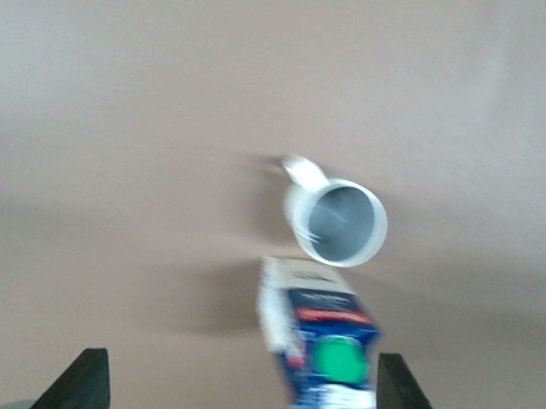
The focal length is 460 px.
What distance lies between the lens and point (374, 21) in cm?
49.8

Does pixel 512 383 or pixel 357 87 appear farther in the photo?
pixel 512 383

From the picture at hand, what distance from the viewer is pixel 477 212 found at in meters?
0.547

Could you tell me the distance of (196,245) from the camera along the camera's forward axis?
51.9 centimetres

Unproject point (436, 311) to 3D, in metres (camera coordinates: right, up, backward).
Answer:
(0.202, -0.132, -0.562)

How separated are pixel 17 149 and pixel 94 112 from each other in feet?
0.299

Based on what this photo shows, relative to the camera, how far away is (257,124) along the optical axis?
0.504 metres

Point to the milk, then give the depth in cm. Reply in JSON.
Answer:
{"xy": [322, 348], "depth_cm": 33.8}

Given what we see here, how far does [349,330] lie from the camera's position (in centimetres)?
34.6

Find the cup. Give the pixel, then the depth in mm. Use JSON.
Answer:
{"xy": [337, 222], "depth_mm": 529}

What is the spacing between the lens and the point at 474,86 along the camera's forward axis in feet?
1.710

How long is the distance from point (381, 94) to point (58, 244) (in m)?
0.396

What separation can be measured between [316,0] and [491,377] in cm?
51.1

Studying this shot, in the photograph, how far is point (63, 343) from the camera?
0.521 metres

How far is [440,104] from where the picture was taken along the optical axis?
0.520 meters

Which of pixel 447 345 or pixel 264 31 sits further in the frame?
pixel 447 345

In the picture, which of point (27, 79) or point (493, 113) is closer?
point (27, 79)

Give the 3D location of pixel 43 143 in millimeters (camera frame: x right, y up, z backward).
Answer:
(-245, 65, -484)

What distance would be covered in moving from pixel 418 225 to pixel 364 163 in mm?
100
